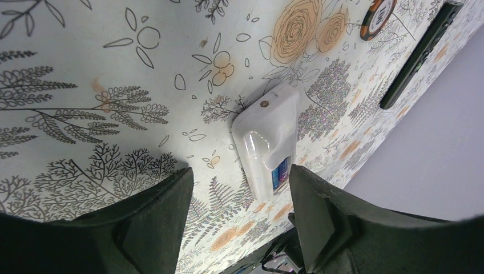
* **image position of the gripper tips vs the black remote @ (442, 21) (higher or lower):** lower
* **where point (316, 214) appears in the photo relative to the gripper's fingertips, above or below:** below
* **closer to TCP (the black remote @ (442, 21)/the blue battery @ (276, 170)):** the blue battery
